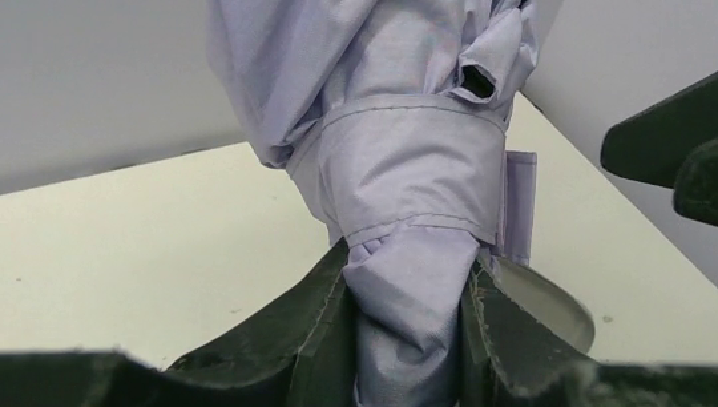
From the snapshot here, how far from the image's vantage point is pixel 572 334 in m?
0.55

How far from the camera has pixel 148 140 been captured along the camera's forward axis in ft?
2.09

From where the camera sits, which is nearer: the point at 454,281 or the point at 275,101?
the point at 454,281

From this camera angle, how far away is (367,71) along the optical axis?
4.81 inches

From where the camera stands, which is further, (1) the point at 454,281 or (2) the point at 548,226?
(2) the point at 548,226

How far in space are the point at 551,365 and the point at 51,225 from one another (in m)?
0.59

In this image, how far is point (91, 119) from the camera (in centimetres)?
58.0

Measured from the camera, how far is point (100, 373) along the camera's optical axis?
0.04m

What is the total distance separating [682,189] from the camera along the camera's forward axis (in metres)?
0.10

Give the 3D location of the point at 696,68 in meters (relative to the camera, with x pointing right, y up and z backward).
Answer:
(0.429, 0.172, -0.677)

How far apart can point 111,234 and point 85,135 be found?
0.10 m

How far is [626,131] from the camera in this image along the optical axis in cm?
16.5

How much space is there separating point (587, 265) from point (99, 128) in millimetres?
547

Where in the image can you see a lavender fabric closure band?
[418,168]

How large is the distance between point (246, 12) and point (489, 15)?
5.5cm

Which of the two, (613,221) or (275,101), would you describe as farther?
(613,221)

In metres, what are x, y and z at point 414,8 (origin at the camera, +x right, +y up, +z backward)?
(0.012, 0.042, -0.121)

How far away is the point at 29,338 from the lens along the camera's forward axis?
1.640 ft
